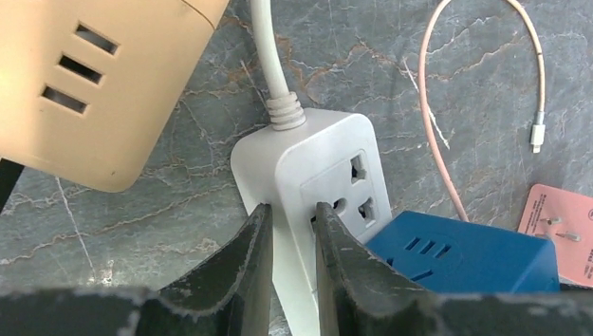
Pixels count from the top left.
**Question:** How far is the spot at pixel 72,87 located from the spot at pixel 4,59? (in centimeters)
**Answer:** approximately 1 cm

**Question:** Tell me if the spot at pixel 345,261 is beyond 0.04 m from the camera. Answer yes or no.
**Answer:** yes

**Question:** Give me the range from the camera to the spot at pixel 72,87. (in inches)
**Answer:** approximately 3 in

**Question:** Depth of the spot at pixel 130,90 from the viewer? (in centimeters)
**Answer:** approximately 8 cm

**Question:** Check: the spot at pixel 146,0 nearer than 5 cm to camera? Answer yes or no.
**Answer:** no

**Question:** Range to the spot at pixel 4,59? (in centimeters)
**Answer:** approximately 7 cm

